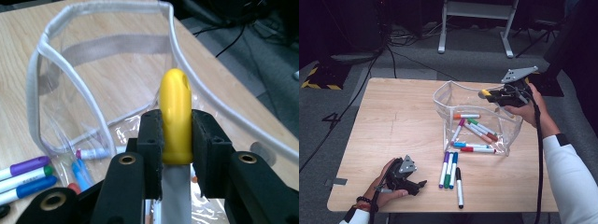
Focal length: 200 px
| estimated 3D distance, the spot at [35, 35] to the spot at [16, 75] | 11cm. |
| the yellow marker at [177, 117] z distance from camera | 9cm. |
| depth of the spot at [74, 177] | 30cm. |
